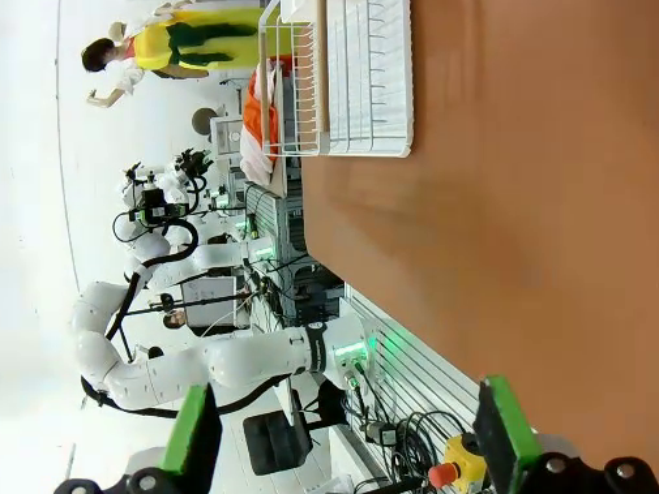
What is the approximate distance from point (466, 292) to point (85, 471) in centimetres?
366.7

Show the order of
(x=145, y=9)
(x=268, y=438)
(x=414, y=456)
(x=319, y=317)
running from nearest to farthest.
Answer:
1. (x=414, y=456)
2. (x=319, y=317)
3. (x=268, y=438)
4. (x=145, y=9)

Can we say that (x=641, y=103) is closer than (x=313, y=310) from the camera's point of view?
Yes

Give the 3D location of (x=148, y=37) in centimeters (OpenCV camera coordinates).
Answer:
(-109.5, -126.9, 252.4)

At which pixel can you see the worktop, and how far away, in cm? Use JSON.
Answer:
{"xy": [589, 215], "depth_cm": 37.5}

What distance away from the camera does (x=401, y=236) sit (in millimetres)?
737

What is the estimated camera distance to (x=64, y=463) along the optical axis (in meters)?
3.142

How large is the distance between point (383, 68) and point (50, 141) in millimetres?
4567

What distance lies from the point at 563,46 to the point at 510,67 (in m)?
0.079

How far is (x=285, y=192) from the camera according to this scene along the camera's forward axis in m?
2.157

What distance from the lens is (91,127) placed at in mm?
4260

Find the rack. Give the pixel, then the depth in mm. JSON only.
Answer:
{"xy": [354, 59], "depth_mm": 813}

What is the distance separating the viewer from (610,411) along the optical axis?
1.168 ft

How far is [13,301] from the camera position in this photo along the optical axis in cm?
422.0

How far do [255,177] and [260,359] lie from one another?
1.335m

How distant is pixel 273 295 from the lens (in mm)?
2373

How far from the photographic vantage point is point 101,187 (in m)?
4.391

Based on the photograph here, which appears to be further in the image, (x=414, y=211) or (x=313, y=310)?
(x=313, y=310)

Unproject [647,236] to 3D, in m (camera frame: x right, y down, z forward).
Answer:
(0.250, -0.012, 0.315)
